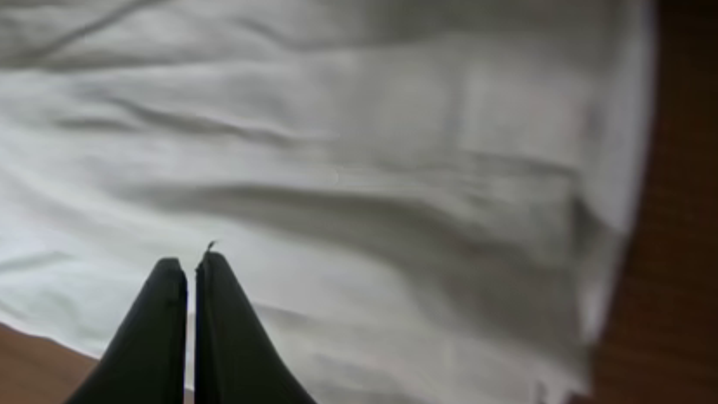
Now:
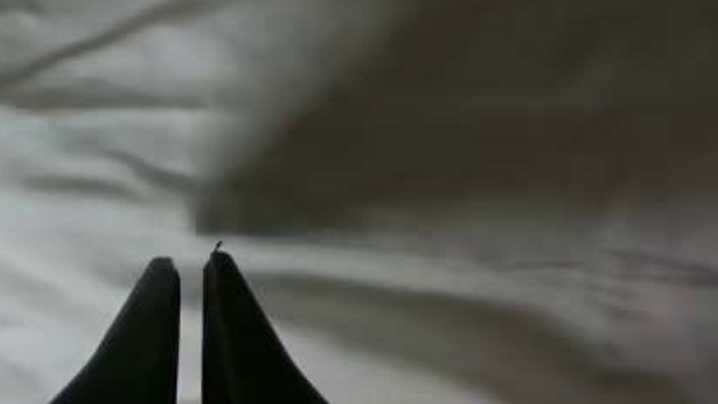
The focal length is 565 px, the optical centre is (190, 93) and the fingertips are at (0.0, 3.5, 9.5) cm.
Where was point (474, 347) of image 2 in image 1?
[381, 236]
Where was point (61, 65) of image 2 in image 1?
[77, 40]
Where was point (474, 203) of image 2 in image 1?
[368, 122]
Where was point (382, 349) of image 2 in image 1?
[314, 239]
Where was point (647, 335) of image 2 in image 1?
[501, 216]
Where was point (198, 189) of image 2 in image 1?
[177, 122]
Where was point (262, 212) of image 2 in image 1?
[222, 136]
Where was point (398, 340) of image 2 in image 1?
[325, 232]
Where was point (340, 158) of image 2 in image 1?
[271, 93]
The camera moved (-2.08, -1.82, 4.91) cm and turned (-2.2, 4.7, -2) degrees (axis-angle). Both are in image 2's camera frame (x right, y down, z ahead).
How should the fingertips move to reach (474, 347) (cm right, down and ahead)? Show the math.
In image 1: (381, 236)
Lens distortion: small
With the camera's turn undone = (381, 236) rotated by (2.2, -4.7, 2) degrees = (325, 216)
Parallax in x = 325 - 474 = -149 px
Pixels from centre = 325 - 190 = 135 px
Depth = (focal length × move right - pixels from centre × move ahead) / parallax = (565 × (-2.08) - 135 × 4.91) / (-149) = (-1175.2 - 662.85) / (-149) = -1838.05 / (-149) = 12.3 cm
Right of the camera = (x - centre x) × depth / focal length = (474 - 190) × 12.3 / 565 = 6.2 cm
Down from the camera = (y - centre y) × depth / focal length = (347 - 93) × 12.3 / 565 = 5.5 cm
Offset = (right, down, depth) - fingertips = (6.2, 5.5, 12.3) - (0.0, 3.5, 9.5) = (6.2, 2.0, 2.8) cm
Is that point where the fingertips would close? no
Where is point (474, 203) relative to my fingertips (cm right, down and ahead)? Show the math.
In image 1: (368, 122)
Lens distortion: small
With the camera's turn undone = (368, 122) rotated by (2.2, -4.7, 2) degrees = (317, 105)
Parallax in x = 317 - 474 = -157 px
Pixels from centre = 317 - 190 = 127 px
Depth = (focal length × move right - pixels from centre × move ahead) / parallax = (565 × (-2.08) - 127 × 4.91) / (-157) = (-1175.2 - 623.57) / (-157) = -1798.77 / (-157) = 11.5 cm
Right of the camera = (x - centre x) × depth / focal length = (474 - 190) × 11.5 / 565 = 5.8 cm
Down from the camera = (y - centre y) × depth / focal length = (203 - 93) × 11.5 / 565 = 2.2 cm
Offset = (right, down, depth) - fingertips = (5.8, 2.2, 11.5) - (0.0, 3.5, 9.5) = (5.8, -1.3, 2.0) cm
Is that point where the fingertips would close? no
